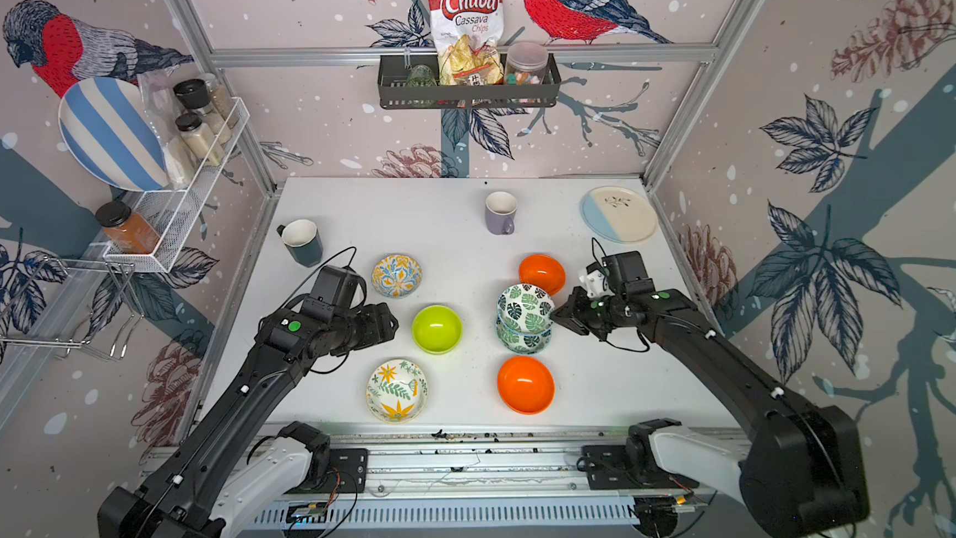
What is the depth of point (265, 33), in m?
0.923
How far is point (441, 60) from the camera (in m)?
0.859
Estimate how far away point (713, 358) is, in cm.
50.5
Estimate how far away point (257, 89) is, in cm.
104.0
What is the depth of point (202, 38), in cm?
90.0
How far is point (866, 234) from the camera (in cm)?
64.8
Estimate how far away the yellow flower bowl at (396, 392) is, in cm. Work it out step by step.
Edge pixels: (369, 378), (424, 405)
Real span ≈ 12.1 cm
Span in the image = √((424 - 369)² + (405 - 378)²) = 61 px
Focal length ≈ 400 px
Depth = focal length · real span / span in the image = 400 · 12.1 / 61 = 79.3 cm
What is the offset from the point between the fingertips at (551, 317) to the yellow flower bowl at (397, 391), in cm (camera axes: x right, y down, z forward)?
-32.1, 15.1, -0.7
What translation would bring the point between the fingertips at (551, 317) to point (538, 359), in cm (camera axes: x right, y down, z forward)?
-2.2, 9.6, 2.3
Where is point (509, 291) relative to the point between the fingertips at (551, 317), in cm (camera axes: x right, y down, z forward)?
-8.0, -4.6, 4.4
